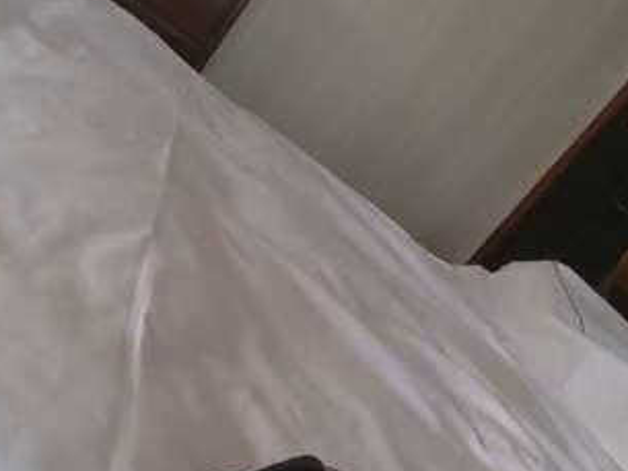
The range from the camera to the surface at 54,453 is 34 cm.
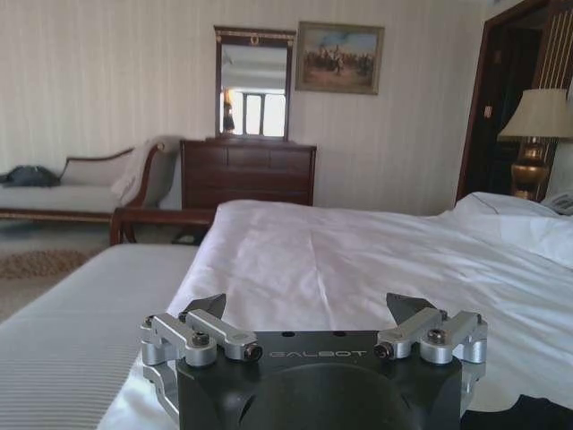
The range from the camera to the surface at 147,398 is 43 cm.
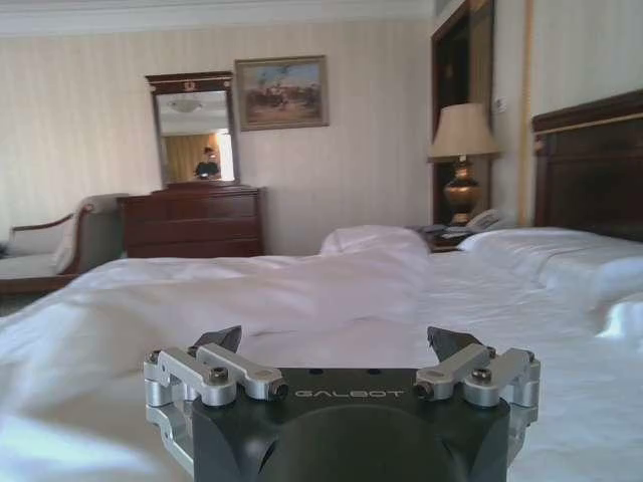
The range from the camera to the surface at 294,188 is 366 cm.
